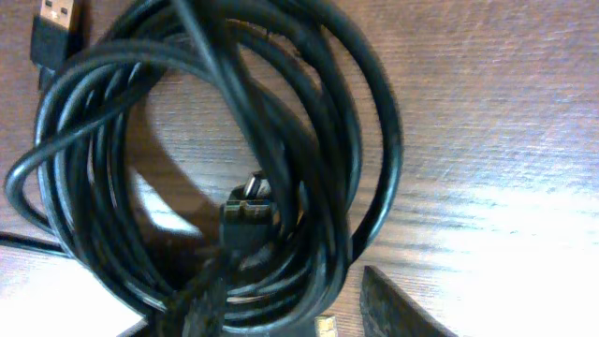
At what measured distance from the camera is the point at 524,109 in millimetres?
100

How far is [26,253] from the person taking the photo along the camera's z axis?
0.175m

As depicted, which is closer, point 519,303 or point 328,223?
point 328,223

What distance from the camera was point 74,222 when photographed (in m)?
0.121

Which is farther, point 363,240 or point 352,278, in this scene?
point 352,278

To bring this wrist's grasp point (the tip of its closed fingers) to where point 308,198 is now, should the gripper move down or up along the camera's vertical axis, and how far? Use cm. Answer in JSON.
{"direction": "up", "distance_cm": 2.5}

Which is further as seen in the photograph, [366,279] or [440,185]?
[440,185]

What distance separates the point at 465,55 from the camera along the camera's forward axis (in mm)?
99

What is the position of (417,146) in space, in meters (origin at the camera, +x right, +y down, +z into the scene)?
(0.044, -0.008, 0.110)

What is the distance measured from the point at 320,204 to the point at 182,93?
0.246ft

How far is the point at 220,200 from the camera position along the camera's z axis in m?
0.134

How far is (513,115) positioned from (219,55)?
3.77 inches

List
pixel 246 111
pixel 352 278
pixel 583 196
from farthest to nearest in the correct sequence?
1. pixel 352 278
2. pixel 583 196
3. pixel 246 111

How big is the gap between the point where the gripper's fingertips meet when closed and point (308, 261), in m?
0.011

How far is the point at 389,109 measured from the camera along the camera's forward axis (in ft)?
0.321

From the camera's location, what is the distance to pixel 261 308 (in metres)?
0.113

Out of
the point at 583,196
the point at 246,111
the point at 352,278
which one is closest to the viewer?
the point at 246,111

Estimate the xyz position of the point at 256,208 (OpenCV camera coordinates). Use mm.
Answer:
(-14, 15, 109)

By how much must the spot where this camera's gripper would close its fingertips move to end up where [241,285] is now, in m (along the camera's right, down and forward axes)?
(-0.020, 0.008, 0.015)

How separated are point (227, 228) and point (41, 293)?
0.159 m

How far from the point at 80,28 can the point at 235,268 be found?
11.7 centimetres

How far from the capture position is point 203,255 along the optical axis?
143mm

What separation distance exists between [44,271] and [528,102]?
9.86 inches

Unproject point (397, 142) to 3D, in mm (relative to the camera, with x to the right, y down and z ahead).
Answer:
(33, -8, 100)

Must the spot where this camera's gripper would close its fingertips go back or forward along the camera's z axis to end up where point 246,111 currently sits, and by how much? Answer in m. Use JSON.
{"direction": "back", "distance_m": 0.018}

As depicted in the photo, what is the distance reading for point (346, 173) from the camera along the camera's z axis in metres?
0.101

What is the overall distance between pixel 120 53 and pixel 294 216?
0.237ft
